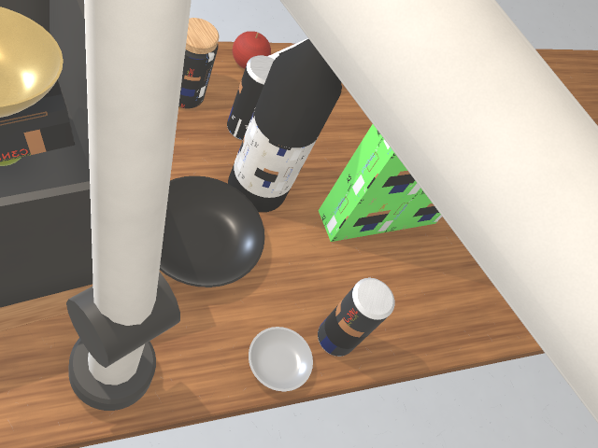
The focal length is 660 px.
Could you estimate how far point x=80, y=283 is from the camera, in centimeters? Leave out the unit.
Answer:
79.8
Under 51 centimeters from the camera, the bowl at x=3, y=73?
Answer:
No
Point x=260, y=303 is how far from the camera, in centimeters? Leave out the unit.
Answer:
87.0
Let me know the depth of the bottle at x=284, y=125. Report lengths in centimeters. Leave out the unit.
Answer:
78.5
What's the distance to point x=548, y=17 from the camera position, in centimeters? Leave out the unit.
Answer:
255.6
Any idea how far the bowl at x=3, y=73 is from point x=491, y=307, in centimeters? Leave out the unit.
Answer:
72.7
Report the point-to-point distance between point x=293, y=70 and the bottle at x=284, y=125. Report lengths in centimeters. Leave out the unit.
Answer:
7.2
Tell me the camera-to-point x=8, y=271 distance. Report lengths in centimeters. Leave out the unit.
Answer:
70.0
